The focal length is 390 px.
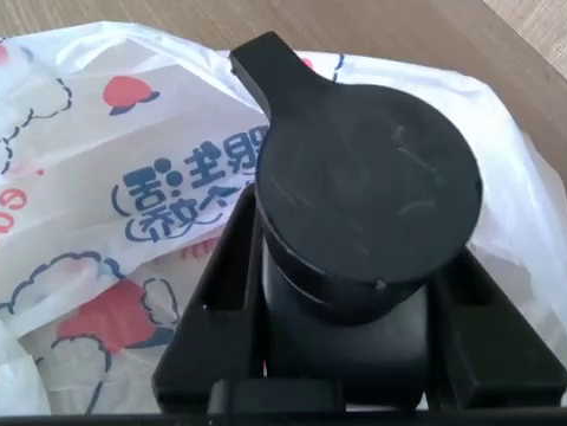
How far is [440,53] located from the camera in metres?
0.321

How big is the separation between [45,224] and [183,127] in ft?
0.296

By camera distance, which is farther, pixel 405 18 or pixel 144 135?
pixel 405 18

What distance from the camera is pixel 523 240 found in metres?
0.178

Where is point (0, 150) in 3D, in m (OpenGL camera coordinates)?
(-0.139, 0.031, -0.192)

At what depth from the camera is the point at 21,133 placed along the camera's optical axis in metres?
0.197

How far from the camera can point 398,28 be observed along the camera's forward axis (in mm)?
328

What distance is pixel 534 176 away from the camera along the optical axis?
17.1cm

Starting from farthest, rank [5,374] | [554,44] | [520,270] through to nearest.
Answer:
[554,44]
[520,270]
[5,374]

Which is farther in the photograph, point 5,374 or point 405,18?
point 405,18

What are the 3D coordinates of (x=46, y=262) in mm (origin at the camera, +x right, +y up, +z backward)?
(-120, -25, -198)

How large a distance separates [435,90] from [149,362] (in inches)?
7.93

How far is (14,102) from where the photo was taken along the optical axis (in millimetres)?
192

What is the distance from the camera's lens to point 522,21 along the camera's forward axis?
13.11 inches

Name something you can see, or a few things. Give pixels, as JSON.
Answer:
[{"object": "black-lidded container", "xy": [367, 188]}]

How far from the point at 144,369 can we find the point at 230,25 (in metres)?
0.252

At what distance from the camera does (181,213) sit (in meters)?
0.215

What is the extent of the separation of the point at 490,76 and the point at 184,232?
0.930ft
